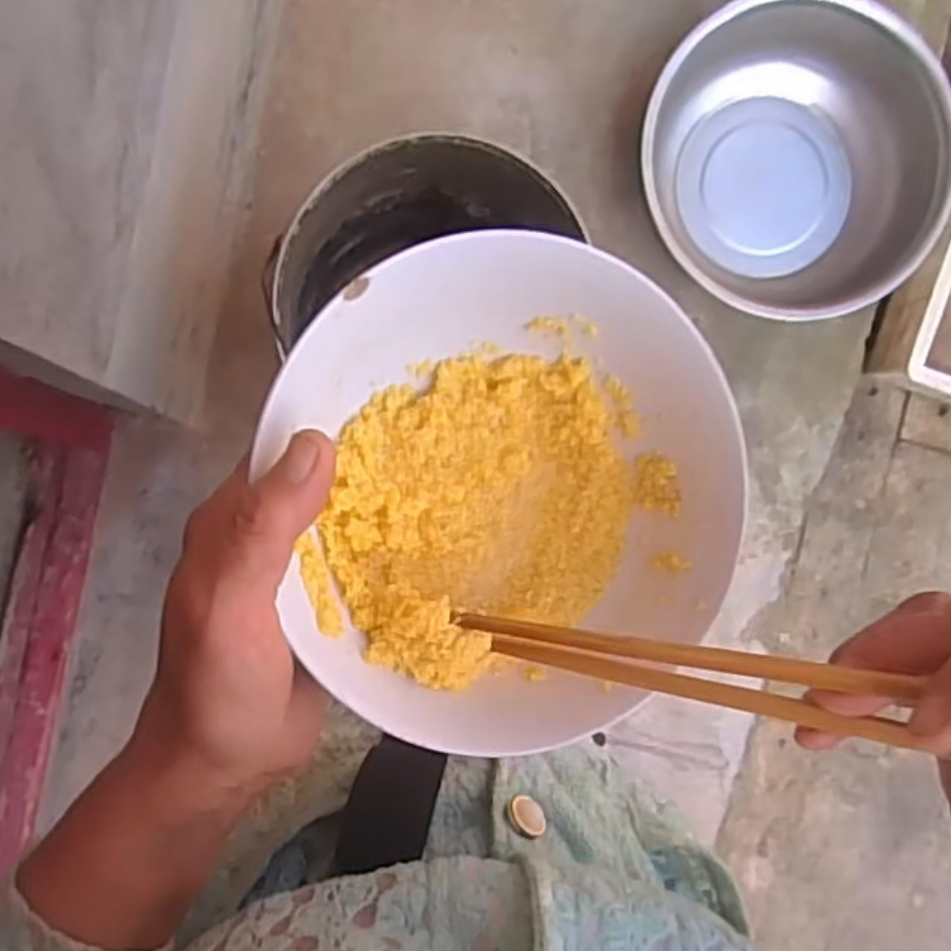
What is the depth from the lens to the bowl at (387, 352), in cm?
29.2
